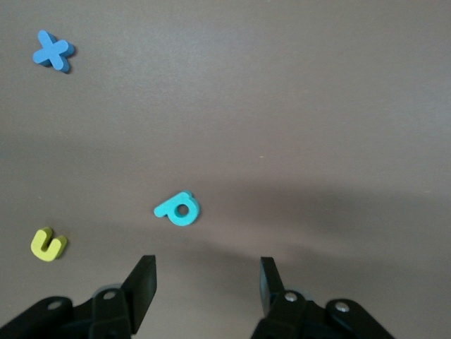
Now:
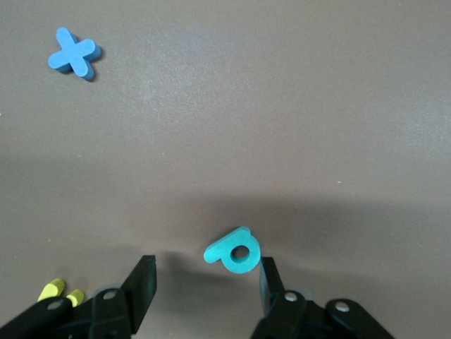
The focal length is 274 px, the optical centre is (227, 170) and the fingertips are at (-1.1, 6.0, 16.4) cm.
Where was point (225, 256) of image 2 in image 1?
[170, 212]
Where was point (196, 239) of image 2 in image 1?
[150, 199]
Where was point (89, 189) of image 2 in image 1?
[69, 158]
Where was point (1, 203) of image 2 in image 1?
[2, 168]
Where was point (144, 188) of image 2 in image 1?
[111, 159]
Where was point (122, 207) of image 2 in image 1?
[94, 173]
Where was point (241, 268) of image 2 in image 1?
[182, 222]
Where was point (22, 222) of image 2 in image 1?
[18, 183]
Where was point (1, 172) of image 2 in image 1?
[1, 144]
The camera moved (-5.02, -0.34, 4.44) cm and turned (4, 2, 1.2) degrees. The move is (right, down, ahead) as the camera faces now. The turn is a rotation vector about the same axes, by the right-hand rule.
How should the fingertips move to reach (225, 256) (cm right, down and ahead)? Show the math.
In image 1: (170, 212)
Lens distortion: small
Corrected for the turn = (170, 212) rotated by (-4, -2, -1.2) degrees = (160, 234)
Disparity in x = 160 − 225 = -65 px
Pixels from centre = 160 − 227 = -67 px
Depth = (focal length × move right − pixels from centre × move ahead) ÷ disparity = (274 × (-5.02) − (-67) × 4.44) ÷ (-65) = (-1375.48 − (-297.48)) ÷ (-65) = -1078 ÷ (-65) = 16.6 cm
Right of the camera = (x − centre x) × depth ÷ focal length = (225 − 227) × 16.6 ÷ 274 = -0.1 cm
Down from the camera = (y − centre y) × depth ÷ focal length = (256 − 170) × 16.6 ÷ 274 = 5.2 cm
Offset = (right, down, depth) − fingertips = (-0.1, 5.2, 16.6) − (-1.1, 6.0, 16.4) = (1.0, -0.8, 0.2) cm
If I closed now, would that point be between the fingertips? yes
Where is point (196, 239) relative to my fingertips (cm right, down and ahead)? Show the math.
In image 1: (150, 199)
Lens distortion: small
Corrected for the turn = (150, 199) rotated by (-4, -2, -1.2) degrees = (140, 221)
Disparity in x = 140 − 196 = -56 px
Pixels from centre = 140 − 227 = -87 px
Depth = (focal length × move right − pixels from centre × move ahead) ÷ disparity = (274 × (-5.02) − (-87) × 4.44) ÷ (-56) = (-1375.48 − (-386.28)) ÷ (-56) = -989.2 ÷ (-56) = 17.7 cm
Right of the camera = (x − centre x) × depth ÷ focal length = (196 − 227) × 17.7 ÷ 274 = -2.0 cm
Down from the camera = (y − centre y) × depth ÷ focal length = (239 − 170) × 17.7 ÷ 274 = 4.5 cm
Offset = (right, down, depth) − fingertips = (-2.0, 4.5, 17.7) − (-1.1, 6.0, 16.4) = (-0.9, -1.5, 1.3) cm
If I closed now, would that point be between the fingertips? no
